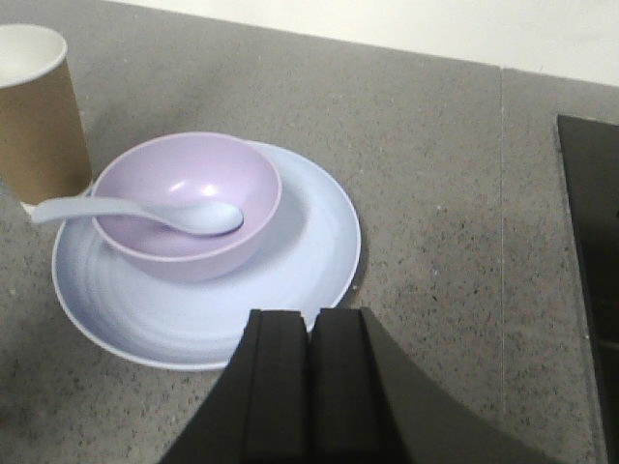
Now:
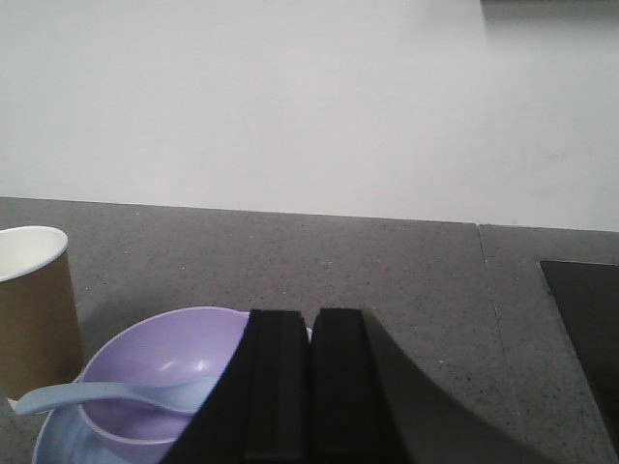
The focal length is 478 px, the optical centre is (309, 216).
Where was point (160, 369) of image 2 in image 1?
[169, 190]
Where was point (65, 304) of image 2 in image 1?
[69, 116]
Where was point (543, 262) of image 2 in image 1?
[560, 117]
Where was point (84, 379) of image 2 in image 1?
[96, 193]
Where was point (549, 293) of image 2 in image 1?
[559, 150]
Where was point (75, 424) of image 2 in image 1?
[90, 232]
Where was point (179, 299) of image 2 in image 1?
[184, 119]
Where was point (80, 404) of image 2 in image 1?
[94, 217]
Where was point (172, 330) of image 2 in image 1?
[180, 153]
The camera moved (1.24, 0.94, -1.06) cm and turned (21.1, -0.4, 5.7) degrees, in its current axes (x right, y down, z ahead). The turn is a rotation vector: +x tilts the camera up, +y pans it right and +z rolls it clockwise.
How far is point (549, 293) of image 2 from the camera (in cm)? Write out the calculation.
Same point in image 1: (559, 150)
Lens distortion: small
Corrected for the turn = (559, 150) rotated by (-21.1, 0.4, -5.7) degrees = (566, 303)
Shift in x = 566 - 549 = 17 px
Pixels from centre = 566 - 309 = 257 px
Depth = (focal length × move right - pixels from centre × move ahead) / shift = (478 × 1.24 - 257 × (-1.06)) / 17 = (592.72 - (-272.42)) / 17 = 865.14 / 17 = 50.9 cm
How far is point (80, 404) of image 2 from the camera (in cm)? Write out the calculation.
Same point in image 1: (94, 217)
Lens distortion: small
Corrected for the turn = (94, 217) rotated by (-21.1, 0.4, -5.7) degrees = (91, 425)
Shift in y = 425 - 404 = 21 px
Pixels from centre = 425 - 216 = 209 px
Depth = (focal length × move down - pixels from centre × move ahead) / shift = (478 × 0.94 - 209 × (-1.06)) / 21 = (449.32 - (-221.54)) / 21 = 670.86 / 21 = 31.9 cm
